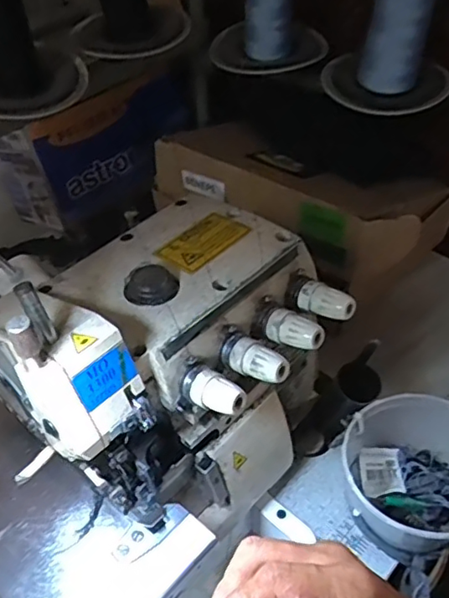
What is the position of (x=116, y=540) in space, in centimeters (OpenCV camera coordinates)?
(-6.6, 14.8, 34.3)

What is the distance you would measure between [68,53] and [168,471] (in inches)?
16.58

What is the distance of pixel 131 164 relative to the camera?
72.4 cm

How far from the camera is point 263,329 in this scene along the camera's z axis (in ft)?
1.252

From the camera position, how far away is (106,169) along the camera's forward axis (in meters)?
0.706

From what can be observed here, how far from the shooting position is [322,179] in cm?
57.7

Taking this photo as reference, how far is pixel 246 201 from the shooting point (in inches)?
23.45

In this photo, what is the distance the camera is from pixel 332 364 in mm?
593

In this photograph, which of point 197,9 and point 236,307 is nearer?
point 236,307

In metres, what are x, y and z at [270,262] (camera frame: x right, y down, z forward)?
(0.031, -0.024, 0.388)

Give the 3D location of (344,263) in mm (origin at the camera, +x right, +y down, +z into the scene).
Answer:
(110, -32, 537)

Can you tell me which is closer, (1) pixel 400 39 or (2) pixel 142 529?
(2) pixel 142 529

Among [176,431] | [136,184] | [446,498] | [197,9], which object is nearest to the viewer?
[176,431]

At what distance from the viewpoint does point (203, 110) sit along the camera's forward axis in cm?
72.0

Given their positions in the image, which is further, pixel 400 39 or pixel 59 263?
pixel 59 263

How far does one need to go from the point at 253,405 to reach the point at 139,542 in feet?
0.416

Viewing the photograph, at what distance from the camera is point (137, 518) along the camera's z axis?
351mm

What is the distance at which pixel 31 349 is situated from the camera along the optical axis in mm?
277

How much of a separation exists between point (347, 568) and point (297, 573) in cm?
2.4

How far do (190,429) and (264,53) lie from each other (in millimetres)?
408

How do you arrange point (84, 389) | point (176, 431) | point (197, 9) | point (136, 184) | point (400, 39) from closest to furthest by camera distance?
point (84, 389), point (176, 431), point (400, 39), point (197, 9), point (136, 184)

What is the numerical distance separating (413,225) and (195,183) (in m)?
0.228

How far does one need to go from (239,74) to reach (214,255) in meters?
0.275
